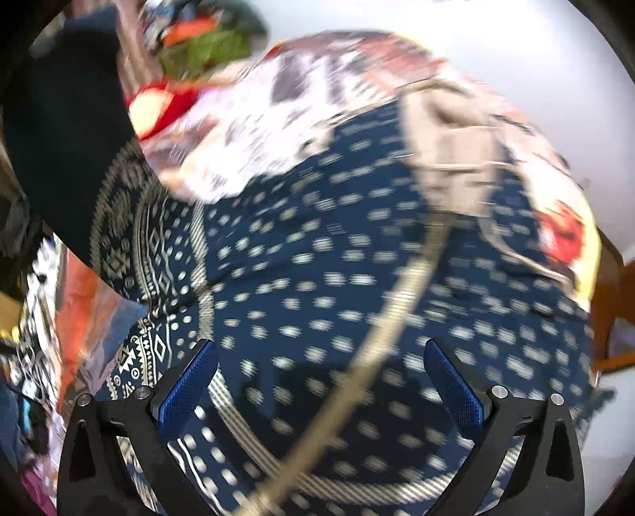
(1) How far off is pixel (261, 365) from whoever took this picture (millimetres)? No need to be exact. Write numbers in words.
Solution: One hundred seventy-eight millimetres
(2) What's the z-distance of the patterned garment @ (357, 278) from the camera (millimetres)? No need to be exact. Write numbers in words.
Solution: Two hundred nine millimetres
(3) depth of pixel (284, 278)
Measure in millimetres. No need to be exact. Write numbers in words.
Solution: Two hundred twenty-two millimetres
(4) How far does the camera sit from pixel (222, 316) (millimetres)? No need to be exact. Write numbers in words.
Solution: Two hundred six millimetres
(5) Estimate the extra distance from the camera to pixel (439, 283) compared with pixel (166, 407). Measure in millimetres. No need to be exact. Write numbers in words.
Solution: One hundred thirty-seven millimetres
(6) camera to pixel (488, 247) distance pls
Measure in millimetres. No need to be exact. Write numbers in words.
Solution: One hundred eighty-seven millimetres
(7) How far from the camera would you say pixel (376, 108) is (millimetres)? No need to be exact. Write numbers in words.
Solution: Two hundred forty-two millimetres
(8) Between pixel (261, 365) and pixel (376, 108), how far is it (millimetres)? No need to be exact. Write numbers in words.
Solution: Two hundred ninety-nine millimetres
